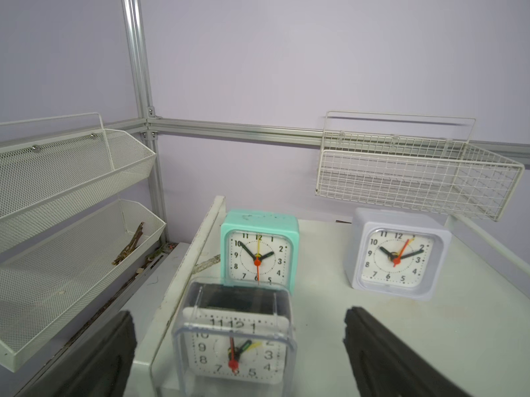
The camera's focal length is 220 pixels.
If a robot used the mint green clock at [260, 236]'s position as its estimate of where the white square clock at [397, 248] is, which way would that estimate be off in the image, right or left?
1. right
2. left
2.

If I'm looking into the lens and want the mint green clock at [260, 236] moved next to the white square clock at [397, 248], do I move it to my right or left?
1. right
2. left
2.

